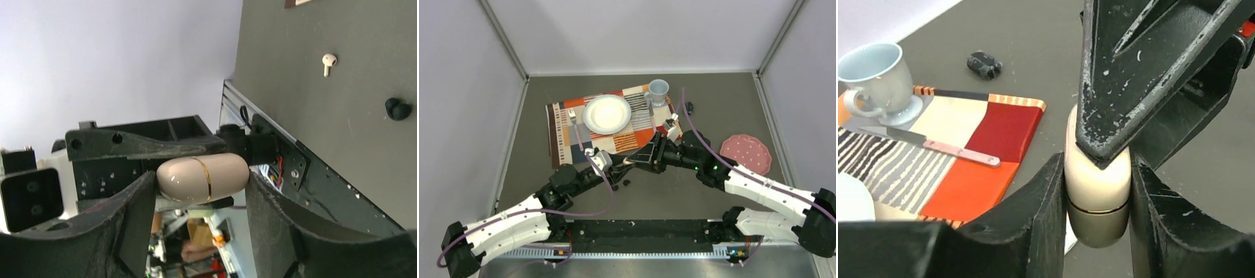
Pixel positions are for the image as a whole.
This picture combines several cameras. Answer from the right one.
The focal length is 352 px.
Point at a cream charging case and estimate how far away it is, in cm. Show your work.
Pixel: (1096, 180)
Edges: (1065, 176), (1130, 176)
Size in the image = 1130 - 1065 = 65 px
Physical size ≈ 2.1 cm
Distance = focal length * physical size / size in the image = 352 * 2.1 / 65 = 11.4 cm
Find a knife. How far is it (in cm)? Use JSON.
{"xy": [939, 146], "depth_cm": 46.5}
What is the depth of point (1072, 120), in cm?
13.4
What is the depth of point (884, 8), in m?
0.66
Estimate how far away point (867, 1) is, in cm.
62.9
